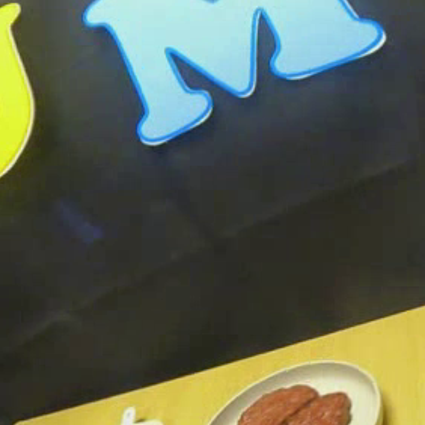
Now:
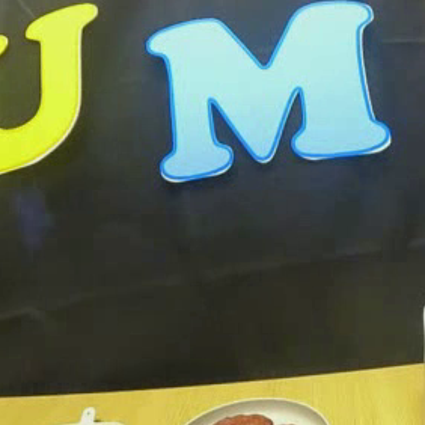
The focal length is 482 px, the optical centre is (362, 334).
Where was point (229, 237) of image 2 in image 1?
[236, 187]
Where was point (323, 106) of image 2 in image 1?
[293, 19]
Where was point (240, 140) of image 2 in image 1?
[213, 81]
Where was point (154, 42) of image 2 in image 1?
[90, 15]
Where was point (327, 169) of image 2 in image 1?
[322, 85]
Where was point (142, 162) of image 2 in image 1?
[117, 134]
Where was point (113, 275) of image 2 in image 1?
[127, 258]
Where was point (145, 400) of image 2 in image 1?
[184, 388]
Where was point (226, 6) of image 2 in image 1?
out of view
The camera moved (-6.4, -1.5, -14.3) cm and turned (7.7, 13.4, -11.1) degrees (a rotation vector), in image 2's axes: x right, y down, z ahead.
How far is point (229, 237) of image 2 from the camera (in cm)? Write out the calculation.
In image 1: (236, 187)
Lens distortion: too large to triangulate
Depth by eye ≈ 74.6 cm
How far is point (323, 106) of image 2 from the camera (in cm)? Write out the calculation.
In image 1: (293, 19)
Lens distortion: too large to triangulate
Depth by eye ≈ 68.7 cm
